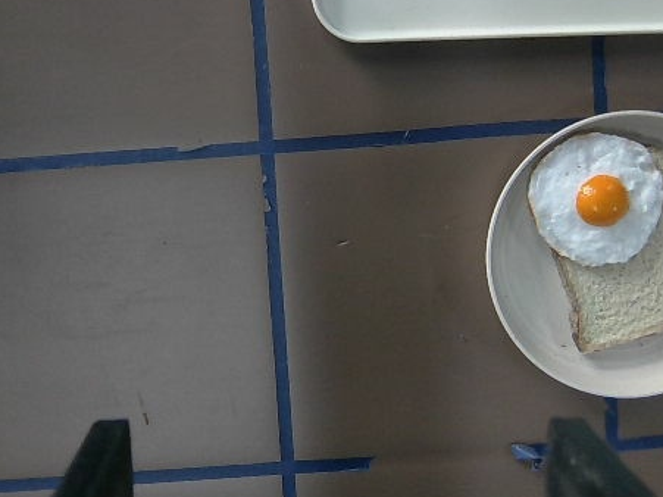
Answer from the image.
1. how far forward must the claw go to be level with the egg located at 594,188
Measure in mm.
301 millimeters.
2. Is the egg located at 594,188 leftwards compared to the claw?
No.
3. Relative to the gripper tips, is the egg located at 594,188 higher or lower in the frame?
Higher.
